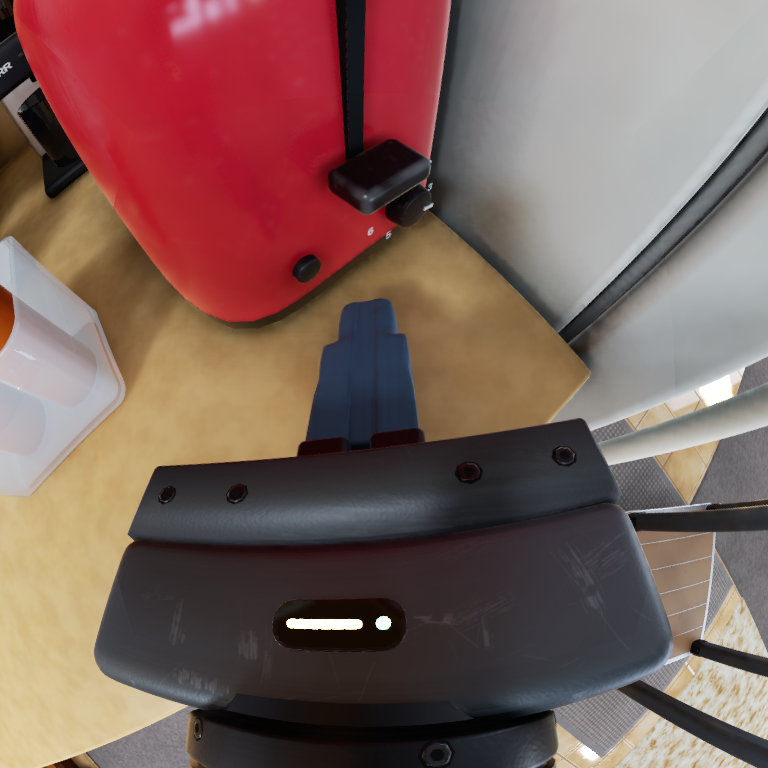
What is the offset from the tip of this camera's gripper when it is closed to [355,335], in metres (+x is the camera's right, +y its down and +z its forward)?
(-0.005, 0.006, -0.029)

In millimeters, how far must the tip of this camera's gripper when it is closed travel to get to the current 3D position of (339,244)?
44

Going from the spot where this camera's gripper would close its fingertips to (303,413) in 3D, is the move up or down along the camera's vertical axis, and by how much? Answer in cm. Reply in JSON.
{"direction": "down", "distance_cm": 3.6}

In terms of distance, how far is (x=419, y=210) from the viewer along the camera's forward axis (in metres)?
0.165

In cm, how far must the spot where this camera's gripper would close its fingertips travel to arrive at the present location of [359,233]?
5.0

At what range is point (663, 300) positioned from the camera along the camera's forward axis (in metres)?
0.127

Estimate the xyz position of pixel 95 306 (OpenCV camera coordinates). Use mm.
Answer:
(-183, -49, 181)

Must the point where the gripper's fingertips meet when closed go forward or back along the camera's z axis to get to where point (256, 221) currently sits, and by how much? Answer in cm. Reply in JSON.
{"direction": "back", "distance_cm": 4.0}

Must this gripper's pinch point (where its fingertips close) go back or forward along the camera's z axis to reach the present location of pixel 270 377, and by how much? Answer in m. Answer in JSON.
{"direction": "forward", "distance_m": 0.021}

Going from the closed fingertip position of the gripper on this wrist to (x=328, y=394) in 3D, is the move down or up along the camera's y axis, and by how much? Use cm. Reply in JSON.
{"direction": "down", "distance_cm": 2.5}

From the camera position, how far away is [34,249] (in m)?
0.195

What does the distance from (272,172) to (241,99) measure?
0.096 feet

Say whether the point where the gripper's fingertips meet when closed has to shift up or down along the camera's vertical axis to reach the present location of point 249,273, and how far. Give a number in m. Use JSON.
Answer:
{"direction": "up", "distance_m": 0.020}

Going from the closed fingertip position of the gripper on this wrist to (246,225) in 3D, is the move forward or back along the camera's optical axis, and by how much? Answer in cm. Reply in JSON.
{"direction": "back", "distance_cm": 4.2}

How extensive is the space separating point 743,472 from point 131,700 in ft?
6.686

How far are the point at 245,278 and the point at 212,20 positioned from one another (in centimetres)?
9.7

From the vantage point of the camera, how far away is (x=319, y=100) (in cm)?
8.7

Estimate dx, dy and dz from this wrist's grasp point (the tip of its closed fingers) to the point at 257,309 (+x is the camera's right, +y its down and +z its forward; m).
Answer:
(-0.052, -0.011, 0.005)

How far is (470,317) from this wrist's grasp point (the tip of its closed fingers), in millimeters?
63

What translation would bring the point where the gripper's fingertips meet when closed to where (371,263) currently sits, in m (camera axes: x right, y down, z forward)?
(-0.002, -0.044, 0.043)
